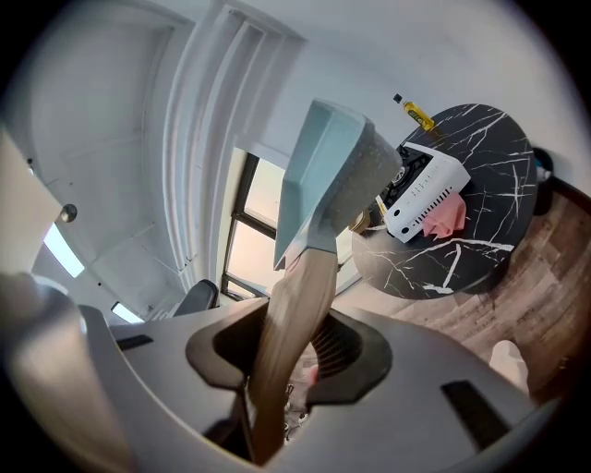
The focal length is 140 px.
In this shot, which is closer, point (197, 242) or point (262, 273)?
point (197, 242)

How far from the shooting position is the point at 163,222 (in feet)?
5.153

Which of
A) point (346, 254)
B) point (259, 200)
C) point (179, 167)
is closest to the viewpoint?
point (179, 167)

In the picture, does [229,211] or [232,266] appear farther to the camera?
[232,266]

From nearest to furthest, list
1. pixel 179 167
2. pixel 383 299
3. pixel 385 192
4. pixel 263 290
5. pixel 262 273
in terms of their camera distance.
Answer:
pixel 385 192 < pixel 179 167 < pixel 383 299 < pixel 262 273 < pixel 263 290

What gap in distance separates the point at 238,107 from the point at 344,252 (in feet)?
6.834

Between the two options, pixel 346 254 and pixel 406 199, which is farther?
pixel 346 254

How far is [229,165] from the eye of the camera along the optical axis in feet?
4.010

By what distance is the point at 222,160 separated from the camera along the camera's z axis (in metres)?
1.207

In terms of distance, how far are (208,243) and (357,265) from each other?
2.141 m

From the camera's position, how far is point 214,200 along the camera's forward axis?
1.494 m

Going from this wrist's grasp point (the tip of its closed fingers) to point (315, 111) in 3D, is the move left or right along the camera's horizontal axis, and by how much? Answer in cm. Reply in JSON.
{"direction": "right", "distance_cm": 3.7}

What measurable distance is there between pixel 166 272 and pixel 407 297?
446.3 centimetres

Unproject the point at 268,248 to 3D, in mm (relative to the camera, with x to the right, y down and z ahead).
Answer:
(-404, 253, 2164)

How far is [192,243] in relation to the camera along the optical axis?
160.0 centimetres

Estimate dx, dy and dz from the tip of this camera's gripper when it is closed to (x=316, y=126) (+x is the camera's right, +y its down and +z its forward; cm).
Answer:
(3.9, -20.5, 6.2)

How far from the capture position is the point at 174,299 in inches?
119.53

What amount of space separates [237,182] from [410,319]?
2.119 meters

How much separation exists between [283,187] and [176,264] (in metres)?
2.030

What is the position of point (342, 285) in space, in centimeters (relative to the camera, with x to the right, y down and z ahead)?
(64.3, 70.8, 173.9)

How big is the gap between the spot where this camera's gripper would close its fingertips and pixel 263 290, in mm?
3176

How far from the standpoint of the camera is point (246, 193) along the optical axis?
5.477ft

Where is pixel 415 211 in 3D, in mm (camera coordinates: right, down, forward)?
(318, -57, 297)

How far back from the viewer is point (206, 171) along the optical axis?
1259 mm

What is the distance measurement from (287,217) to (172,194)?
50.59 inches

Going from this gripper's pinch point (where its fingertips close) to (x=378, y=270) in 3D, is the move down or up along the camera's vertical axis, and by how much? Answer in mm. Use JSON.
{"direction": "down", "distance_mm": 78}

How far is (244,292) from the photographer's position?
3.170 metres
